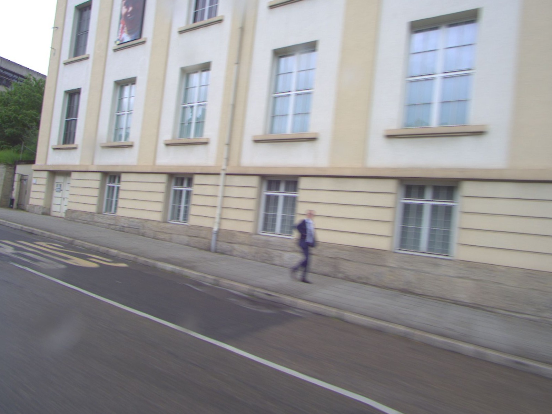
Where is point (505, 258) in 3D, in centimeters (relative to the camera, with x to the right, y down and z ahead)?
(540, 117, 830)

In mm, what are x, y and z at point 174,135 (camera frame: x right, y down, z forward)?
(-4324, -2935, 14329)

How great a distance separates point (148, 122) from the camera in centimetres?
1491

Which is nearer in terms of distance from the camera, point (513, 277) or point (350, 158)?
point (513, 277)

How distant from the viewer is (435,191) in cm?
970

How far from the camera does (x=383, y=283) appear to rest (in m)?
9.43

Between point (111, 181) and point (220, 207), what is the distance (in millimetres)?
7570

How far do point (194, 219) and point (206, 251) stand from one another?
1.41 meters

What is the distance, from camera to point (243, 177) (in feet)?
39.8

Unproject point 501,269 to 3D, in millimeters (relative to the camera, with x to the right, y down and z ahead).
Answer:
(5277, 1429, 8260)

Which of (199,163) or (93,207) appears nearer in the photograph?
(199,163)

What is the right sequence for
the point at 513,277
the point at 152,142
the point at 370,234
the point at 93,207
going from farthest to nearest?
the point at 93,207 → the point at 152,142 → the point at 370,234 → the point at 513,277

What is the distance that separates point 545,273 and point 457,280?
5.72ft

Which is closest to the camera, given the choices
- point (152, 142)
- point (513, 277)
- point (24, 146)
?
point (513, 277)

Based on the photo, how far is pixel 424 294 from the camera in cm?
890

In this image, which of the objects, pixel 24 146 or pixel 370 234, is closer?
pixel 370 234

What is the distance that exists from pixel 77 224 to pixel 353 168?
13.5 metres

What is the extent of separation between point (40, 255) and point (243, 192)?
6.33 meters

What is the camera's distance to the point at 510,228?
8.33 metres

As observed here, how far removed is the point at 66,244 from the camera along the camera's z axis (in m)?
10.7

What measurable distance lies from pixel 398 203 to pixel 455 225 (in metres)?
1.51

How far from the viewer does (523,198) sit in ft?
27.2

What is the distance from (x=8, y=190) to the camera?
66.3 feet
